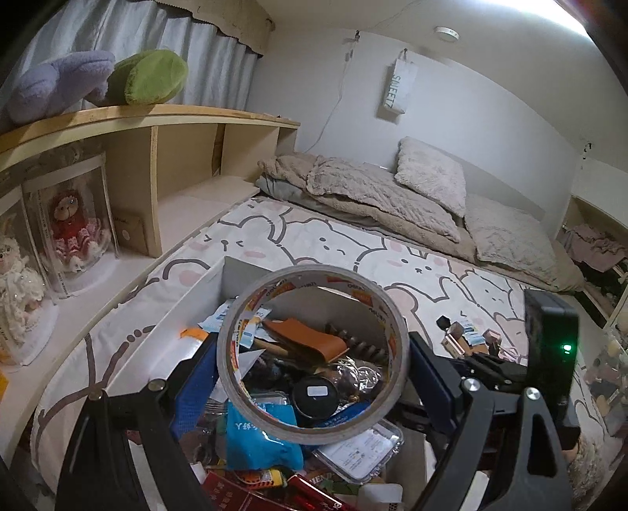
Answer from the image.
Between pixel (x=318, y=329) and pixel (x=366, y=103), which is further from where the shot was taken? pixel (x=366, y=103)
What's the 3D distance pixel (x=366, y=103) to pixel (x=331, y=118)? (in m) 0.203
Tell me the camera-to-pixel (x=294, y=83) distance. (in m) 1.005
